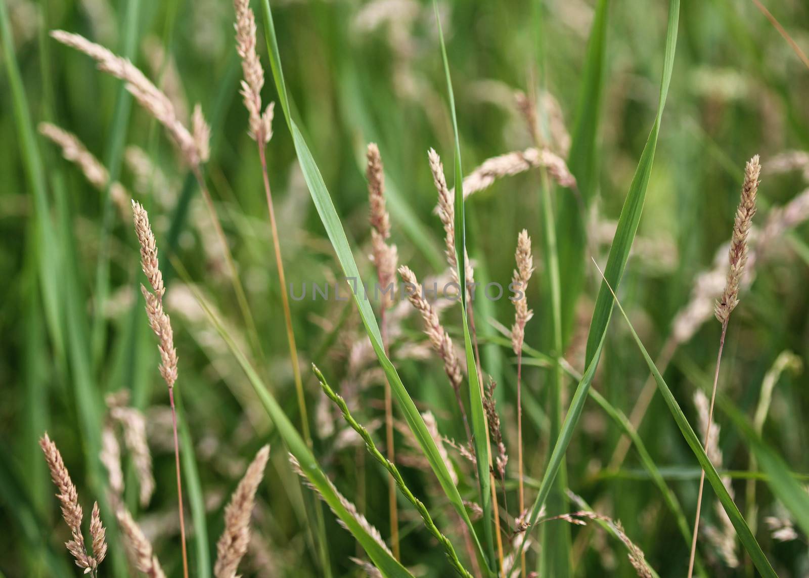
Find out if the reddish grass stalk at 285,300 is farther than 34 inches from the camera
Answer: no
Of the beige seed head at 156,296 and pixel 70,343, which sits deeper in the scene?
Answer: pixel 70,343
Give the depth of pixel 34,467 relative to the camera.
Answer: approx. 19 inches
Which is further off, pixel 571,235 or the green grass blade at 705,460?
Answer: pixel 571,235
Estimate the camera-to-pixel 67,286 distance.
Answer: approx. 19 inches
